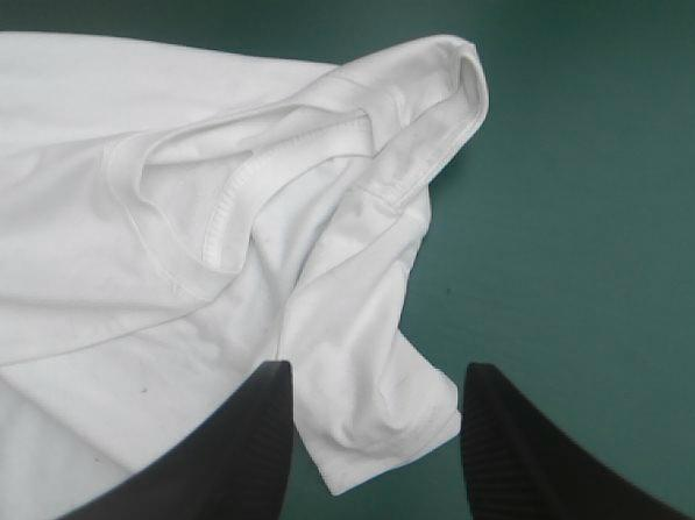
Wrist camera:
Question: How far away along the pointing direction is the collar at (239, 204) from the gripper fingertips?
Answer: It's 9.3 inches.

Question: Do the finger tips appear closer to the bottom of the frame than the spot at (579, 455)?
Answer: No.

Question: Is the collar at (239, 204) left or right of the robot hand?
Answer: left

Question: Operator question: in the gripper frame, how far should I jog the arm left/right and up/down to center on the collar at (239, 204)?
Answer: Move 3.3 inches left and 0.9 inches down.

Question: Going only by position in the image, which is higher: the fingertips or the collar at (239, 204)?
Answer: The collar at (239, 204) is higher in the image.

